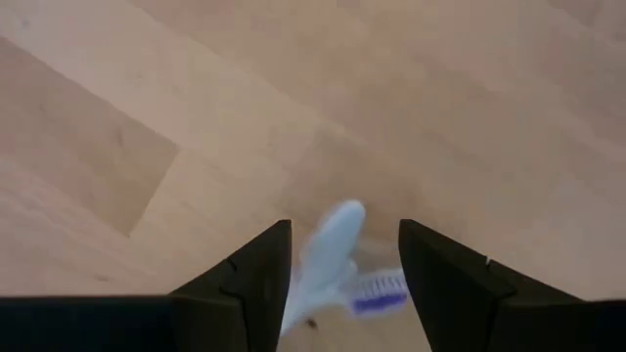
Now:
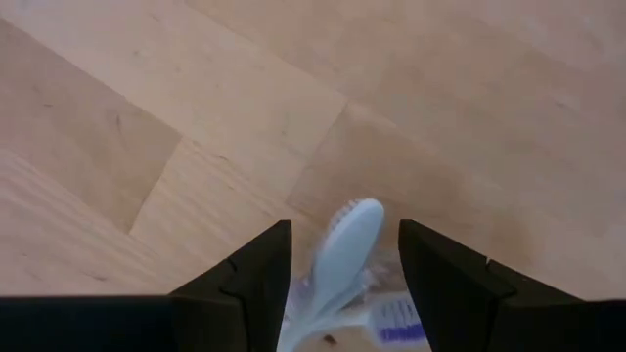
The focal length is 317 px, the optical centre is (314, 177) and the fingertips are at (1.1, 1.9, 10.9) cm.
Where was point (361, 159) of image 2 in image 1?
[337, 170]
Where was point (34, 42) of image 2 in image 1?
[35, 60]
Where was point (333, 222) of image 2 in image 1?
[322, 220]
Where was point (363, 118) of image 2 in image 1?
[337, 136]
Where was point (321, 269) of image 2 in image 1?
[309, 261]
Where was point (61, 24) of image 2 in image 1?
[63, 45]
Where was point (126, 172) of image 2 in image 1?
[126, 181]
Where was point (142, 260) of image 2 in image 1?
[142, 261]
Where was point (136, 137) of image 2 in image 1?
[136, 149]
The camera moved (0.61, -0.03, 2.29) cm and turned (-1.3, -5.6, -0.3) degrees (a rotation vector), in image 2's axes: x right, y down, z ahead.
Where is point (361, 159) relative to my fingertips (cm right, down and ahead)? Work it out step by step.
Match in image 1: (337, 170)
Lens distortion: small
Without the rotation = (337, 170) rotated by (1.3, 5.6, 0.3) degrees = (369, 163)
Parallax in x = 369 - 361 = 8 px, too small to triangulate
Depth ~ 11.9 cm
Right of the camera = (x - centre x) * depth / focal length = (361 - 314) * 11.9 / 317 = 1.8 cm
Down from the camera = (y - centre y) * depth / focal length = (159 - 177) * 11.9 / 317 = -0.7 cm
Offset = (right, down, depth) - fingertips = (1.8, -0.7, 11.9) - (1.1, 1.9, 10.9) = (0.7, -2.6, 1.0) cm
Between the fingers? no
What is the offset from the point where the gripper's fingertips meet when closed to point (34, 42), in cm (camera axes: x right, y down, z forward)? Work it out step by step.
Match in image 1: (35, 60)
Lens distortion: small
Without the rotation = (35, 60) rotated by (1.3, 5.6, 0.3) degrees = (84, 60)
Parallax in x = 84 - 34 = 50 px
Pixels from centre = 84 - 314 = -230 px
Depth = (focal length * move right - pixels from centre * move ahead) / parallax = (317 * 0.61 - (-230) * 2.29) / 50 = (193.37 - (-526.7)) / 50 = 720.07 / 50 = 14.4 cm
Right of the camera ~ -12.9 cm
Down from the camera ~ -6.2 cm
Offset = (right, down, depth) - fingertips = (-12.9, -6.2, 14.4) - (1.1, 1.9, 10.9) = (-14.0, -8.1, 3.5) cm
Between the fingers? no
